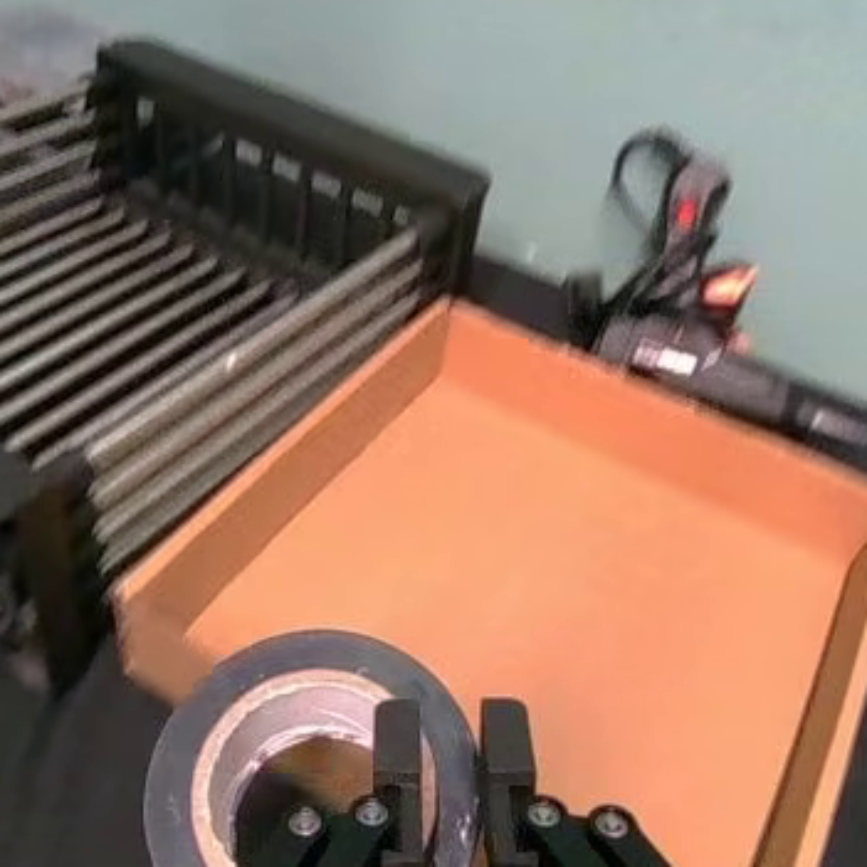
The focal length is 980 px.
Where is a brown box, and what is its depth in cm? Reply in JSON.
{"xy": [621, 559], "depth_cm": 37.0}
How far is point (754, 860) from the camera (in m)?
0.285
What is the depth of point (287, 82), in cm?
55.1
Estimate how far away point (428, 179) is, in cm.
40.2
